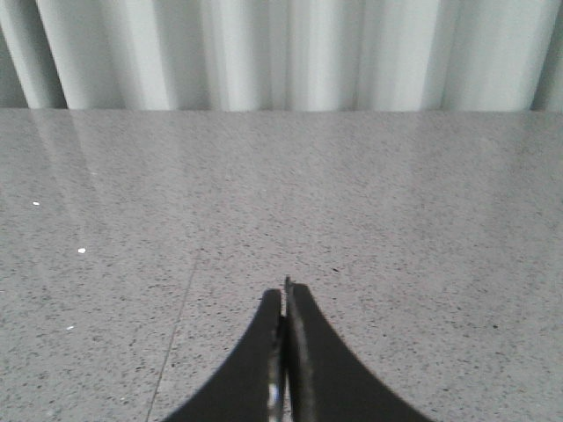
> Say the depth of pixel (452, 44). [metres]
0.642 m
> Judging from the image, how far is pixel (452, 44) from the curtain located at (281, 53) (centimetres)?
25.1 cm
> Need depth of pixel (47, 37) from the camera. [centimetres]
65.7 cm
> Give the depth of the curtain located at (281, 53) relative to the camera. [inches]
25.4 in
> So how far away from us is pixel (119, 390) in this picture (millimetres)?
283 mm
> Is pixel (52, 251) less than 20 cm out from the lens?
no
